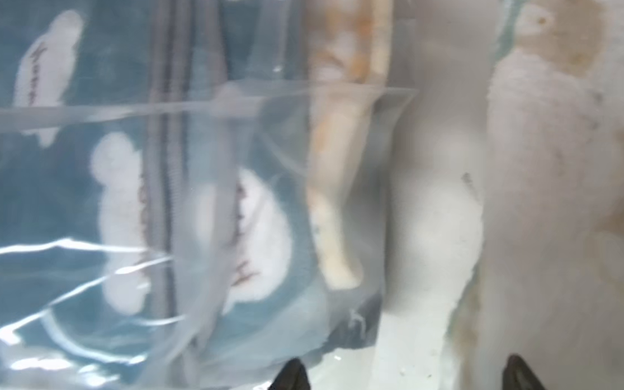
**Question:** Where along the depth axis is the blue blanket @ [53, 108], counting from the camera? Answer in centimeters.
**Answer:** 23.1 centimeters.

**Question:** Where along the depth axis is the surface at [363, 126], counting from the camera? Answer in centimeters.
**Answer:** 19.2 centimeters.

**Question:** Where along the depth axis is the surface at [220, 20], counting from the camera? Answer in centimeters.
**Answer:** 21.0 centimeters.

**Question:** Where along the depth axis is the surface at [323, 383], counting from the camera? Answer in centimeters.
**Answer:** 24.4 centimeters.

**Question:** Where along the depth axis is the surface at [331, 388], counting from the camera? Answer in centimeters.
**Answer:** 24.1 centimeters.

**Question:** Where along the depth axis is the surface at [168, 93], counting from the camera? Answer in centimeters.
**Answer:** 20.6 centimeters.

